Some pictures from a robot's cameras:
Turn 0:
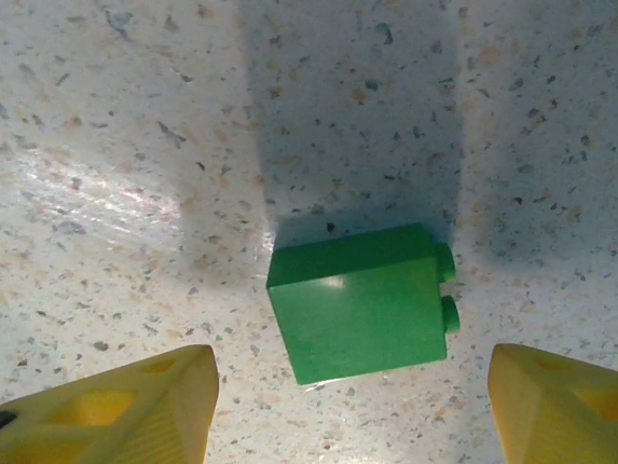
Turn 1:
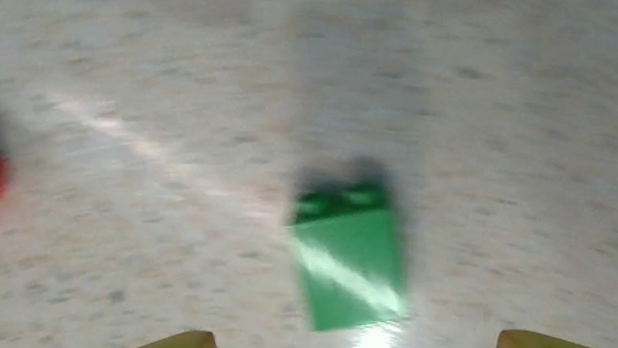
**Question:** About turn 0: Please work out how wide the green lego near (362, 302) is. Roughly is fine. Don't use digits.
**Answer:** four centimetres

